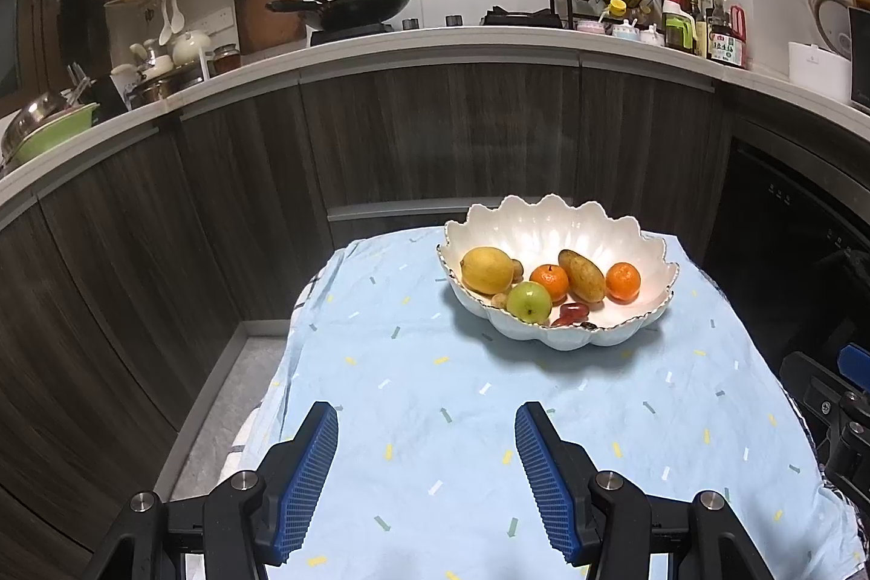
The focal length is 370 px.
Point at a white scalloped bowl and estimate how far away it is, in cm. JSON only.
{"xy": [532, 234], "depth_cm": 50.1}
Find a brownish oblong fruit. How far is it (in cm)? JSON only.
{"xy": [586, 280], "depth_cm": 37.9}
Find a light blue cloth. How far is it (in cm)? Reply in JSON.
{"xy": [680, 409], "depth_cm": 28.3}
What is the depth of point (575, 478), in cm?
7.6
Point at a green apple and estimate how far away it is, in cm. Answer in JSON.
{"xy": [529, 302], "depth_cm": 36.1}
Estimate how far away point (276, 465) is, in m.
0.083
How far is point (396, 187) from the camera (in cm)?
79.0
